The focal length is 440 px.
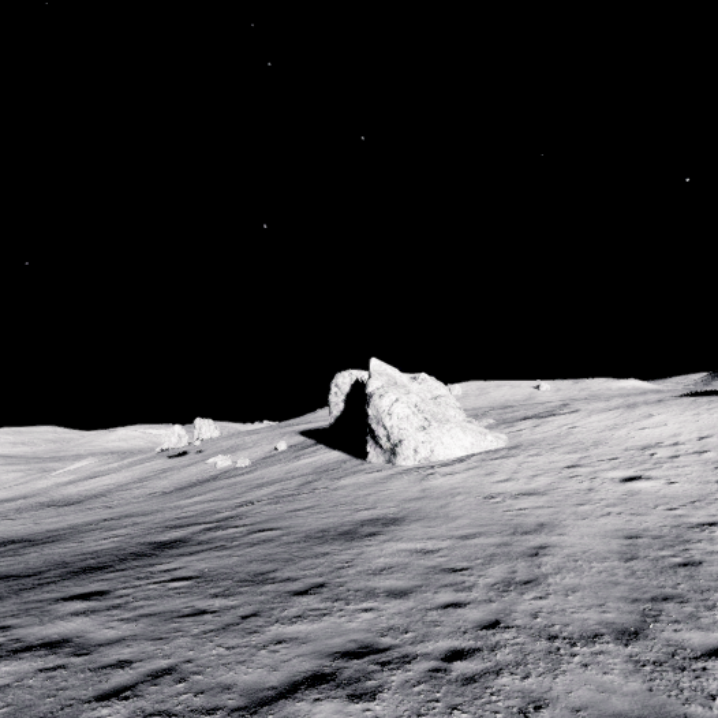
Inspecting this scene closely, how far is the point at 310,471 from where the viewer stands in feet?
103

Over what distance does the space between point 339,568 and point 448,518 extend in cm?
543

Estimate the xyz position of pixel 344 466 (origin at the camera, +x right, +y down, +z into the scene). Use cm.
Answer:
(-97, 760, 3034)

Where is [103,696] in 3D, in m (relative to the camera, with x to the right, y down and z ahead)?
(-3.51, 4.67, 6.03)

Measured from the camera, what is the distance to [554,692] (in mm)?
5534

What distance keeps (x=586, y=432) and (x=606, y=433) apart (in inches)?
49.6

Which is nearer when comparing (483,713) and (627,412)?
(483,713)

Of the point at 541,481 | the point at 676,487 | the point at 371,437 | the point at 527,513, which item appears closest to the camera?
the point at 527,513

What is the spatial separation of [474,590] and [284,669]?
4403 millimetres

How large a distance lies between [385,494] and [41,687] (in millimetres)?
14928

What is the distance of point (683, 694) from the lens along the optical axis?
5409mm

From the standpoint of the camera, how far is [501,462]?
930 inches

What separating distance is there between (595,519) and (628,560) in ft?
11.7

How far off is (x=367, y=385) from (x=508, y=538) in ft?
60.9

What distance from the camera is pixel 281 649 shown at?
23.3ft

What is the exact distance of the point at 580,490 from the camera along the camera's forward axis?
56.0 feet

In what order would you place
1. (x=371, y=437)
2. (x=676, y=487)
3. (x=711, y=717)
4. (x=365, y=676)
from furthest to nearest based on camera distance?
(x=371, y=437), (x=676, y=487), (x=365, y=676), (x=711, y=717)

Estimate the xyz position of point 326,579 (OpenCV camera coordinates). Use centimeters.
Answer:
(-75, 525, 1030)

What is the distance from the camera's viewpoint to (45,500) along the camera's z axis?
50591 mm

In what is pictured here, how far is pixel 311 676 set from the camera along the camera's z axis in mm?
6236

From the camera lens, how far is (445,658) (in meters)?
6.48

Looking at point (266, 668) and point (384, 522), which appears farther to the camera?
point (384, 522)

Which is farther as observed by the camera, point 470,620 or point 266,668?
point 470,620
